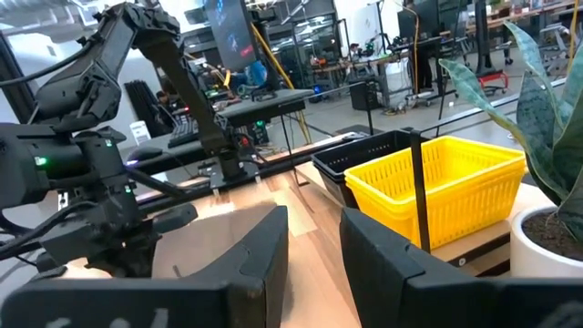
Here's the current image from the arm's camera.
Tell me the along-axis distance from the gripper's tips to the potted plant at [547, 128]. 13.5 centimeters
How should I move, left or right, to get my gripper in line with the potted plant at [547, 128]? Right
